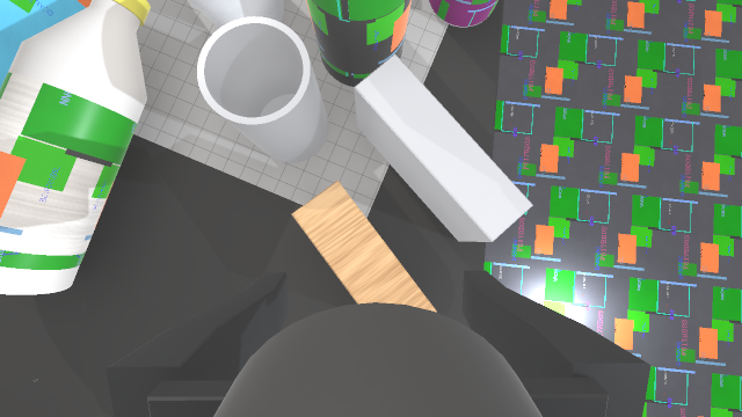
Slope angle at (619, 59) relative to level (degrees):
0
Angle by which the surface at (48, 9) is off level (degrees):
90
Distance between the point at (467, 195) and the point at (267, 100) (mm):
160
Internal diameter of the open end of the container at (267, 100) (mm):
49
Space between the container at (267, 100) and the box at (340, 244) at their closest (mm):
36
